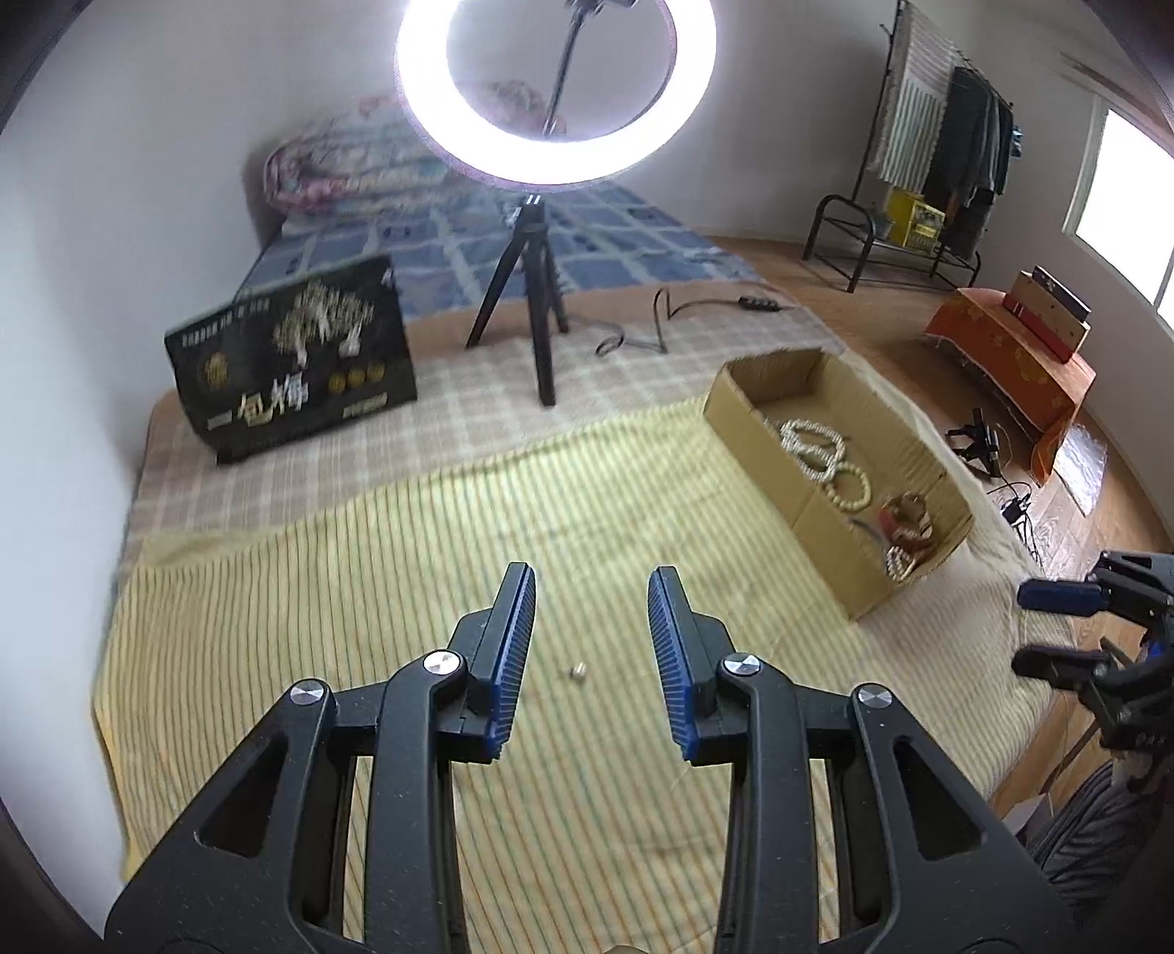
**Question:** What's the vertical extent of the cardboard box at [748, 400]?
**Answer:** ~2.6 in.

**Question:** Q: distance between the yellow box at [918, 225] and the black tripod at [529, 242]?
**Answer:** ~89.2 in.

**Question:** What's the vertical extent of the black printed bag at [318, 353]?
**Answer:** ~5.2 in.

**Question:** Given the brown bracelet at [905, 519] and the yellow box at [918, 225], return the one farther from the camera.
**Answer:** The yellow box.

